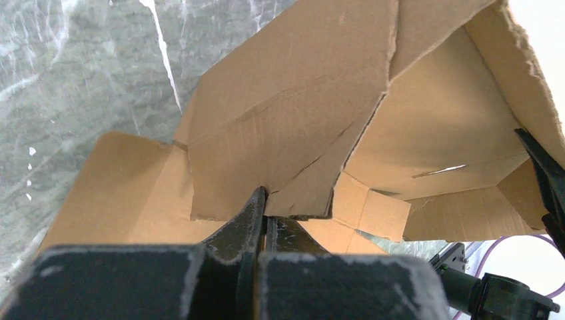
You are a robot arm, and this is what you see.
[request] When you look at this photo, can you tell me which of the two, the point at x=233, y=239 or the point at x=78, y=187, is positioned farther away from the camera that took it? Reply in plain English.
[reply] The point at x=78, y=187, by depth.
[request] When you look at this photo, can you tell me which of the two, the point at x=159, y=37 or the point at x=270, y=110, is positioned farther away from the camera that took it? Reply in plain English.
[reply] The point at x=159, y=37, by depth.
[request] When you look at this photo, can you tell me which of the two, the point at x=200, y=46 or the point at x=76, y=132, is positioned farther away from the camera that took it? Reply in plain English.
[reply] The point at x=200, y=46, by depth.
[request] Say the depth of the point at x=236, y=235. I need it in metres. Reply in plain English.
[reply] Its depth is about 0.087 meters.
